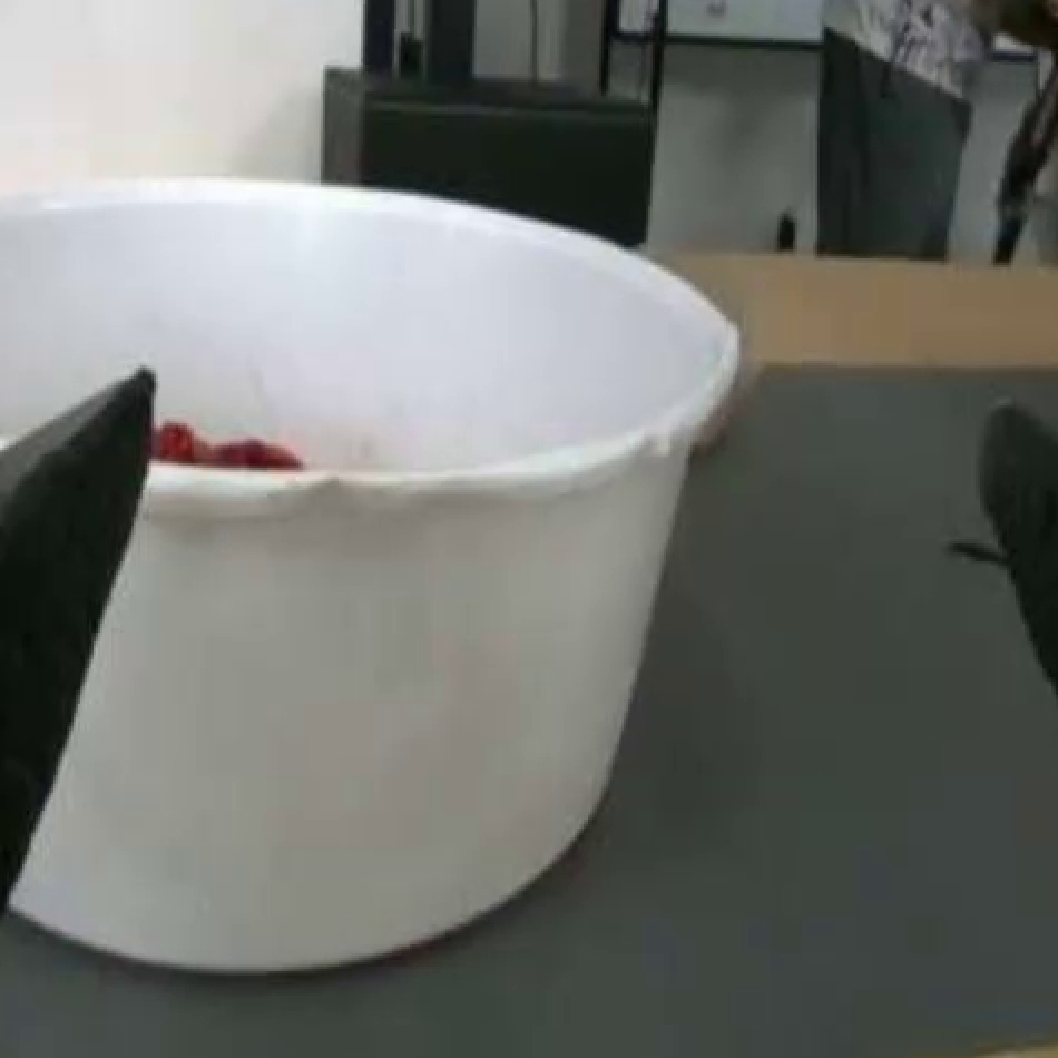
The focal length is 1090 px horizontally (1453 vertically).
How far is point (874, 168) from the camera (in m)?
2.04
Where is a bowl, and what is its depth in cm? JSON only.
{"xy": [304, 573], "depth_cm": 18.1}
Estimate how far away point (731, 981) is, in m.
0.23
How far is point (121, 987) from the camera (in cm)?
21.7
